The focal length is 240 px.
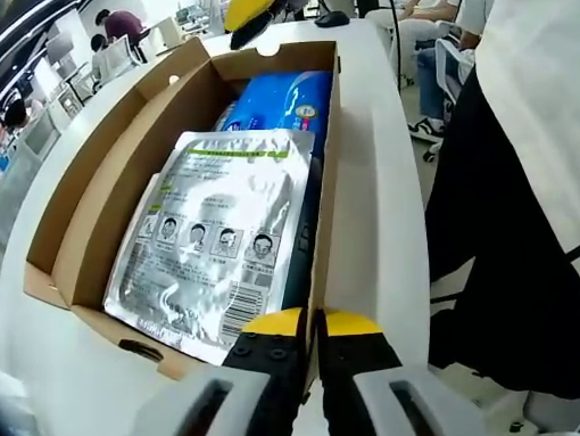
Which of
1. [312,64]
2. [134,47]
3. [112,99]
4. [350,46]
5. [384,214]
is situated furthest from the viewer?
[134,47]

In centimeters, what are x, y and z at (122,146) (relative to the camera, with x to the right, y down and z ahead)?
(-20.1, -8.1, 22.6)

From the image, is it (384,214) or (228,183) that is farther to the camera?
(384,214)

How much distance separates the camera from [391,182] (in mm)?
211

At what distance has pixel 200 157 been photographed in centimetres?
17.7

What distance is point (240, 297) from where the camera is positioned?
0.410 ft

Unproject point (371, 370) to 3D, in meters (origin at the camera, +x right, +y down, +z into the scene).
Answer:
(0.025, 0.049, 0.062)

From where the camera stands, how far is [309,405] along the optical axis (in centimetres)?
13.5

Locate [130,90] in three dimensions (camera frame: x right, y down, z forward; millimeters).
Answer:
(-254, -191, 275)

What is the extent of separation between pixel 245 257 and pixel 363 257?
0.096 meters

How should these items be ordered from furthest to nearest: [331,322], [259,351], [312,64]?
[312,64], [331,322], [259,351]

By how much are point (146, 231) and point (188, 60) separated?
0.235 metres

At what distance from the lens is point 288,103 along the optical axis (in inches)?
7.82

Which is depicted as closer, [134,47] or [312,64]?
[312,64]

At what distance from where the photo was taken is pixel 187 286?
0.433ft

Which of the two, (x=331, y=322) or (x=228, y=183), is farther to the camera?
(x=228, y=183)

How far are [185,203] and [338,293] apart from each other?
12.9cm

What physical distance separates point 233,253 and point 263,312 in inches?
1.51

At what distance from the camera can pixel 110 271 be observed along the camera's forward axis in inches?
5.68

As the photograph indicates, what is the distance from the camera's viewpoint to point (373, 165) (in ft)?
0.736

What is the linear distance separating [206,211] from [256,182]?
39 millimetres

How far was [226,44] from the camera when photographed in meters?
0.519

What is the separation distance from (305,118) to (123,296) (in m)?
0.193
